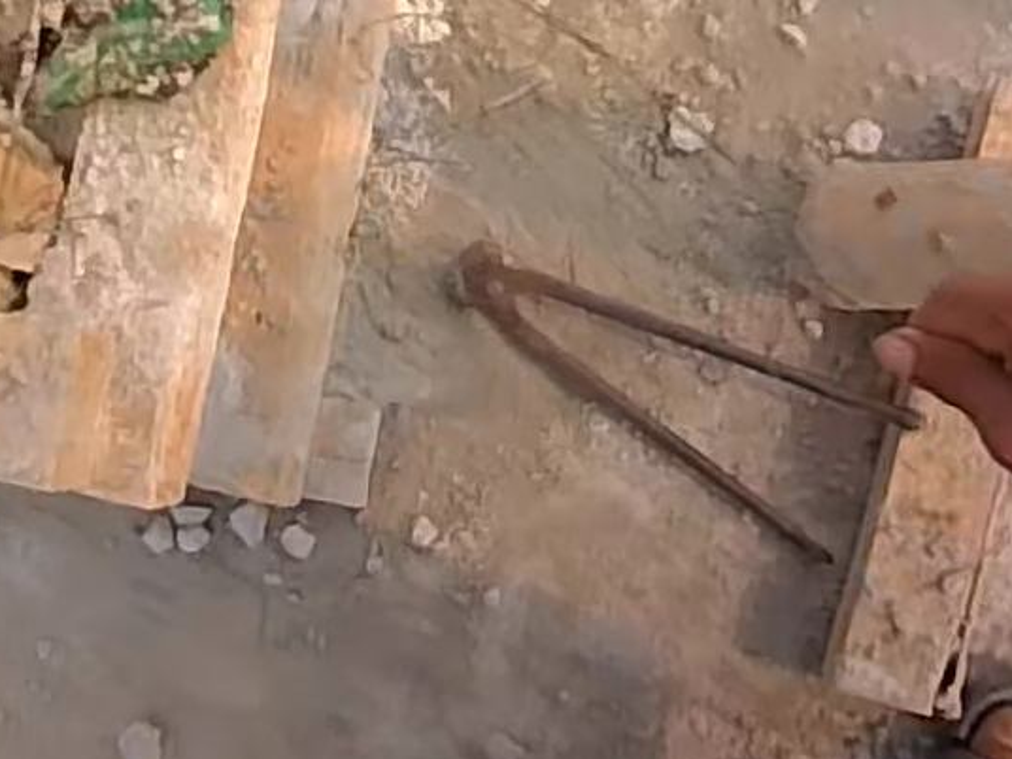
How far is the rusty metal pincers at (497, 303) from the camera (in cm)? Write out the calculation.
Opposite edges: (455, 261), (920, 423)
Real size ≈ 26.0 cm
Apparent size = √((920 − 455)² + (423 − 261)²) = 492 px
Focal length ≈ 1240 px
Distance = focal length × real size / apparent size = 1240 × 26.0 / 492 = 65.5 cm
